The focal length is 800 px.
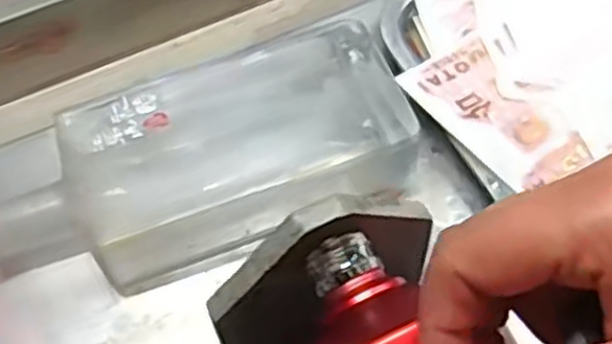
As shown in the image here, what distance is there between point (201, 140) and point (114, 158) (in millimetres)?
44

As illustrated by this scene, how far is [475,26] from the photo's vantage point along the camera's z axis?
1.574 feet

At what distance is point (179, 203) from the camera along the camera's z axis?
39.0 cm

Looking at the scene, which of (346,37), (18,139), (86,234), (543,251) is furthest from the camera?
(18,139)

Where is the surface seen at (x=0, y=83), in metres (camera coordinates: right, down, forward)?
(-0.187, -0.055, 0.488)

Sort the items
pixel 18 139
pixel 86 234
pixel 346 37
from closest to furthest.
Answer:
pixel 86 234
pixel 346 37
pixel 18 139

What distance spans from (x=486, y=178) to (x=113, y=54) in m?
0.251

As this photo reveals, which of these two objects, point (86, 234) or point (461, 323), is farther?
point (86, 234)

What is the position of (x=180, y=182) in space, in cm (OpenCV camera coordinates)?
(-6.2, 0.5, 39.5)

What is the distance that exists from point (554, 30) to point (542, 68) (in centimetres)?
3.0

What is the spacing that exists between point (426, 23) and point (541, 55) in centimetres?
7.0

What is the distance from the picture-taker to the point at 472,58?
1.533 ft

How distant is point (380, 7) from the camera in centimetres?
47.8

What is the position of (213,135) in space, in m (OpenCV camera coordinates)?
(-0.047, -0.019, 0.408)

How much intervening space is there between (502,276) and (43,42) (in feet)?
1.230

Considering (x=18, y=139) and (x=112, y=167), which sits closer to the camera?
(x=112, y=167)

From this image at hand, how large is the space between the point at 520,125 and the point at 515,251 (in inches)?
10.31

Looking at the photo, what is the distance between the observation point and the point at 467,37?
1.562 ft

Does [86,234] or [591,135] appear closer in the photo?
[86,234]

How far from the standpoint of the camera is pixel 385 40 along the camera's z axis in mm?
464

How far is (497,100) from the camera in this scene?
1.486ft

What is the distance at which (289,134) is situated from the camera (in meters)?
0.410

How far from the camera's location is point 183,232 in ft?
1.280
